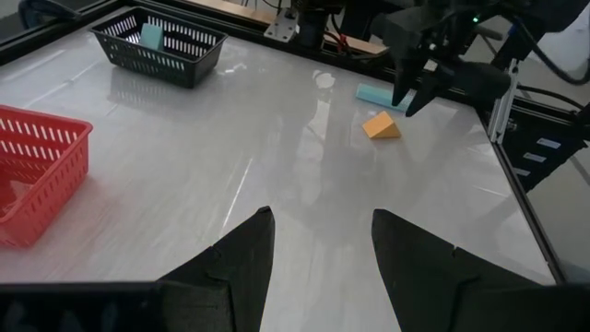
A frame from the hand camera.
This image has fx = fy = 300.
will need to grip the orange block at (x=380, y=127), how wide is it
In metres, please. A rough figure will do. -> 0.04
